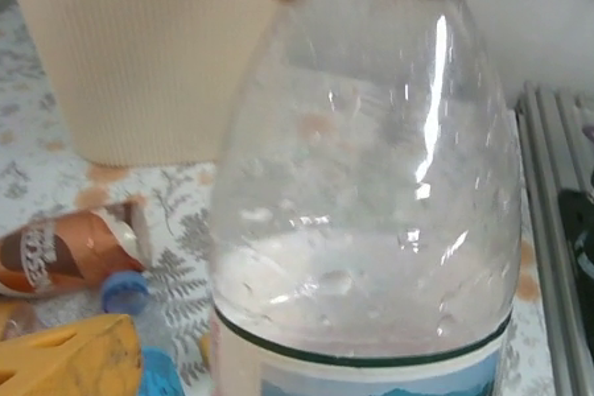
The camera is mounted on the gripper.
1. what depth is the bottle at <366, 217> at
3.1 inches
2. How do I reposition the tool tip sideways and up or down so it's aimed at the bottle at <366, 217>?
0.1 inches to the left and 1.1 inches up
